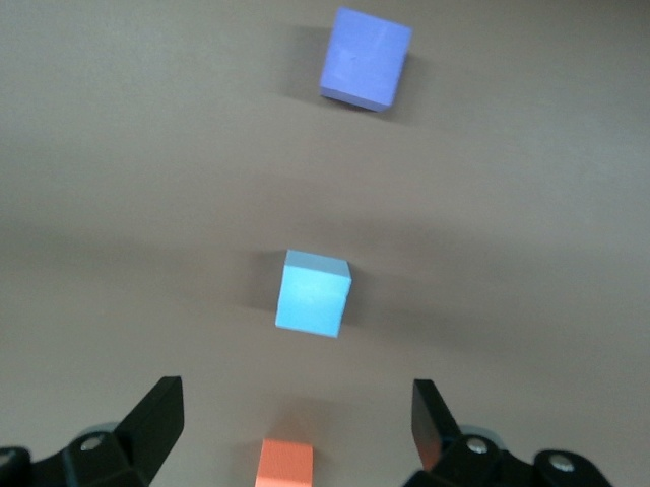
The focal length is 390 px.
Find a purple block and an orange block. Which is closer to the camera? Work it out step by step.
Purple block: pixel (365, 58), depth ≈ 31.0 cm
Orange block: pixel (284, 463), depth ≈ 44.2 cm
Comparison: 31.0 < 44.2
Closer to the camera: purple block
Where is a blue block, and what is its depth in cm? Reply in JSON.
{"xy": [313, 292], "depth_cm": 36.3}
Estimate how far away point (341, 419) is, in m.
0.465
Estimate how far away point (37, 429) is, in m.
0.454
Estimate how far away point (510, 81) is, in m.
0.378
